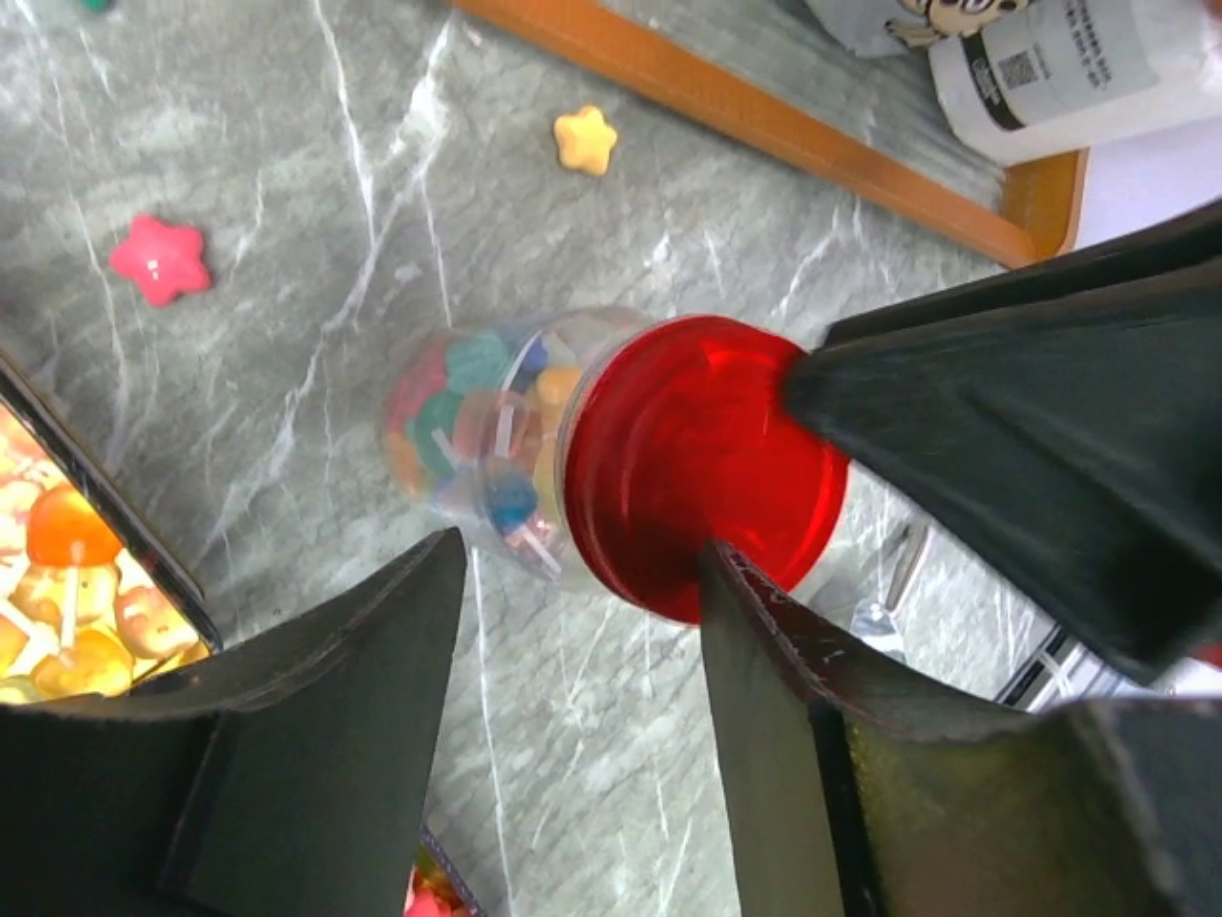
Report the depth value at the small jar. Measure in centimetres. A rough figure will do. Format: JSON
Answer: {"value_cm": 14}
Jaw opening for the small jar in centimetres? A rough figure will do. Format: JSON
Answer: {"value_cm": 6}
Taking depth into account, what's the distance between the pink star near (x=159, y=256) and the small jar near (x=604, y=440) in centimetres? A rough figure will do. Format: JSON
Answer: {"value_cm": 15}
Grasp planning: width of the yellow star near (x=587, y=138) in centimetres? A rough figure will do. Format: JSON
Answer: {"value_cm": 2}
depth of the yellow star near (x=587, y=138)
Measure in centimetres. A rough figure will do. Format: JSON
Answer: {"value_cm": 26}
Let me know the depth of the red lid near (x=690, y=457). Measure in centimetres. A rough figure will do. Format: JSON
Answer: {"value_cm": 15}
